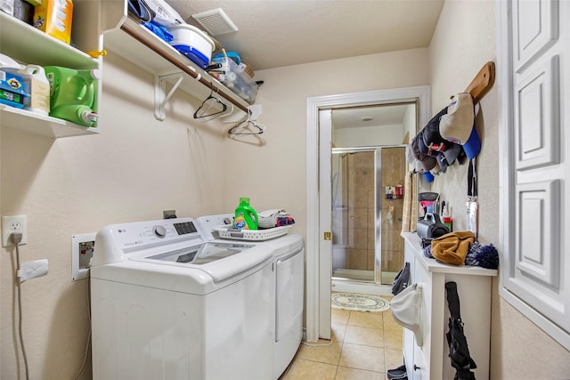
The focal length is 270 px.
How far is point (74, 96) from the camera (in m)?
0.974
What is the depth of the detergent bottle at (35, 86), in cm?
90.5
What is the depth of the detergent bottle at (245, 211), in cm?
193.2
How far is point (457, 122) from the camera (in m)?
1.083
